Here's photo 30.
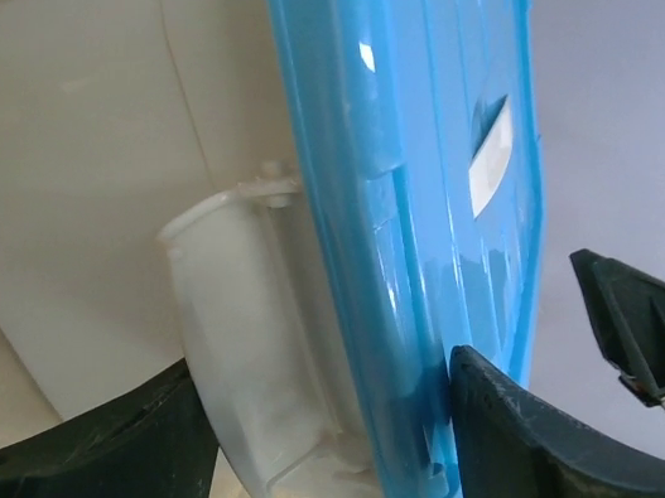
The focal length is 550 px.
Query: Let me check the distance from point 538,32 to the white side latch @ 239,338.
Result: Approx. 50.1 centimetres
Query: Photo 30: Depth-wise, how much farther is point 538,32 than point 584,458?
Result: Approx. 43.8 centimetres
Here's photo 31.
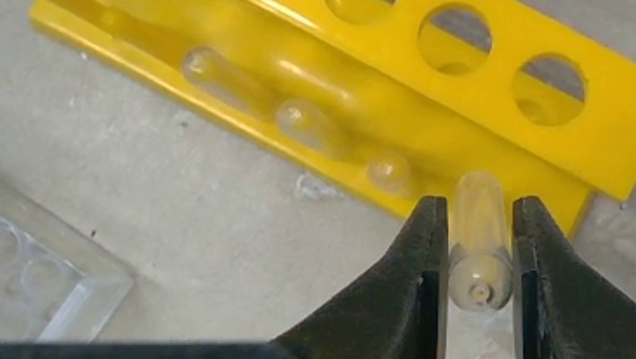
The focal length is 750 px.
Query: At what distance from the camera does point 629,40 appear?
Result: Approx. 29.3 centimetres
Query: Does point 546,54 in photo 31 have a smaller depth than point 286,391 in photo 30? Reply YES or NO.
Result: NO
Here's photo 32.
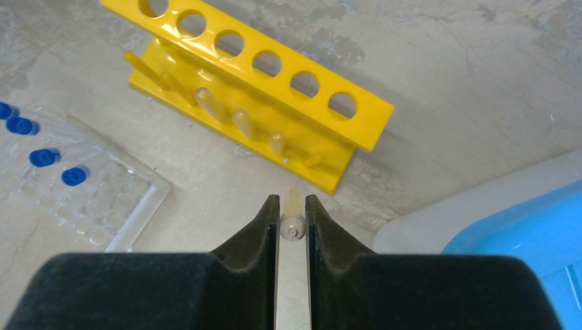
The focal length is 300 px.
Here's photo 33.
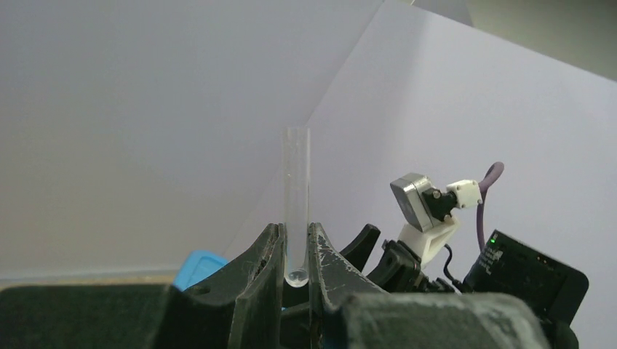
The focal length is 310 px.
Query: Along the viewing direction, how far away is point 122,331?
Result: Approx. 3.0 centimetres
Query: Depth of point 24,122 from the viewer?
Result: Approx. 46.1 centimetres
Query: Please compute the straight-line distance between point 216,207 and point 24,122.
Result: Approx. 44.5 centimetres
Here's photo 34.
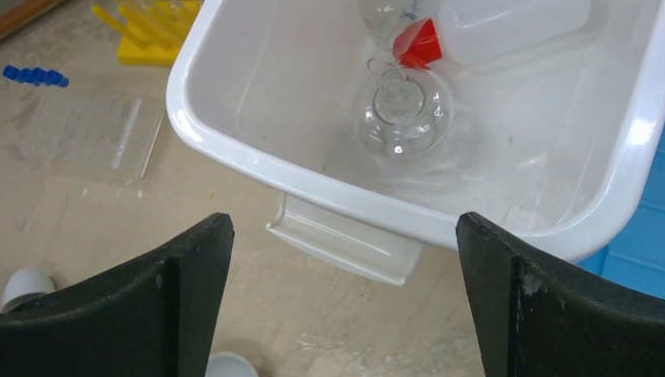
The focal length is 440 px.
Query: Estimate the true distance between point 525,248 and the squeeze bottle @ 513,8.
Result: Approx. 28.4 centimetres
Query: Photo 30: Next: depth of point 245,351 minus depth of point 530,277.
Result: Approx. -19.4 centimetres
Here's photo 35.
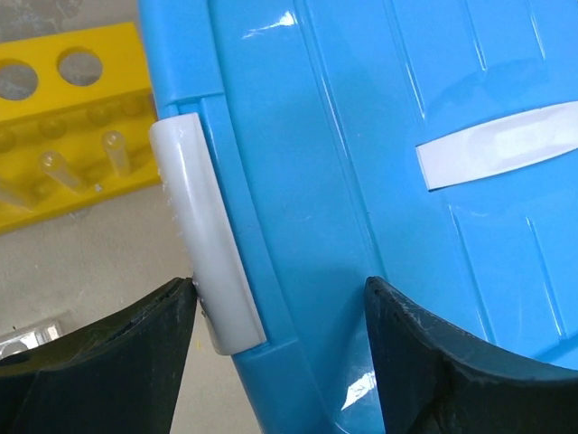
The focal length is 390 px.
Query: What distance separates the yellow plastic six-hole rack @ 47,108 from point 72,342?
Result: Approx. 16.5 centimetres
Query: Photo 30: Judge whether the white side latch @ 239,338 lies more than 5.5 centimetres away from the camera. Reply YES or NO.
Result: YES
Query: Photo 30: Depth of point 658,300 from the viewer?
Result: Approx. 29.7 centimetres
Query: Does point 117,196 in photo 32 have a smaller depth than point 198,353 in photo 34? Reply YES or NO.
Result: NO
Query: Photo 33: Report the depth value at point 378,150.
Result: Approx. 78.4 centimetres
